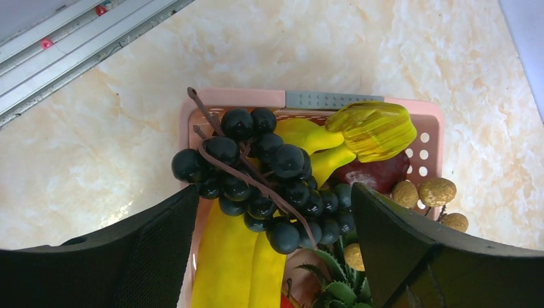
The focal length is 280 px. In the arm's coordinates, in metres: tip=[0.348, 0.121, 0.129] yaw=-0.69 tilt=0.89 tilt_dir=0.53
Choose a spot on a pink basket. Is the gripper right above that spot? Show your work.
Pink basket: pixel (221, 99)
Going straight down, the gripper lands at: (275, 189)
Error right in the picture ≈ -0.024 m
Error up in the picture ≈ 0.051 m
Picture right, in the arm's axes = (cos(yaw), sin(yaw)) = (cos(-0.69), sin(-0.69)) = (0.771, -0.637)
Picture up, in the arm's axes = (-sin(yaw), cos(yaw)) = (0.637, 0.771)
Move = error right · picture right + error up · picture up = -0.024 · (0.771, -0.637) + 0.051 · (0.637, 0.771) = (0.014, 0.055) m
Target = tip + move = (0.348, 0.121) + (0.014, 0.055) = (0.362, 0.176) m
Distance to move = √(0.014² + 0.055²) = 0.057 m
Lined up (within 0.02 m)? 0.057 ≥ 0.02, so no
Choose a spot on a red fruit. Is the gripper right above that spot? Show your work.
Red fruit: pixel (380, 174)
Going straight down, the gripper lands at: (275, 189)
Error right in the picture ≈ 0.106 m
Error up in the picture ≈ -0.001 m
Picture right, in the arm's axes = (cos(yaw), sin(yaw)) = (cos(-0.69), sin(-0.69)) = (0.771, -0.637)
Picture up, in the arm's axes = (-sin(yaw), cos(yaw)) = (0.637, 0.771)
Move = error right · picture right + error up · picture up = 0.106 · (0.771, -0.637) + (-0.001) · (0.637, 0.771) = (0.081, -0.068) m
Target = tip + move = (0.348, 0.121) + (0.081, -0.068) = (0.429, 0.053) m
Distance to move = √(0.081² + (-0.068)²) = 0.106 m
Lined up (within 0.02 m)? 0.106 ≥ 0.02, so no
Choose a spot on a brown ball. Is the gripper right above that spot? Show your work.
Brown ball: pixel (405, 196)
Going straight down, the gripper lands at: (275, 189)
Error right in the picture ≈ 0.118 m
Error up in the picture ≈ -0.017 m
Picture right, in the arm's axes = (cos(yaw), sin(yaw)) = (cos(-0.69), sin(-0.69)) = (0.771, -0.637)
Picture up, in the arm's axes = (-sin(yaw), cos(yaw)) = (0.637, 0.771)
Move = error right · picture right + error up · picture up = 0.118 · (0.771, -0.637) + (-0.017) · (0.637, 0.771) = (0.080, -0.088) m
Target = tip + move = (0.348, 0.121) + (0.080, -0.088) = (0.428, 0.033) m
Distance to move = √(0.080² + (-0.088)²) = 0.119 m
Lined up (within 0.02 m)? 0.119 ≥ 0.02, so no
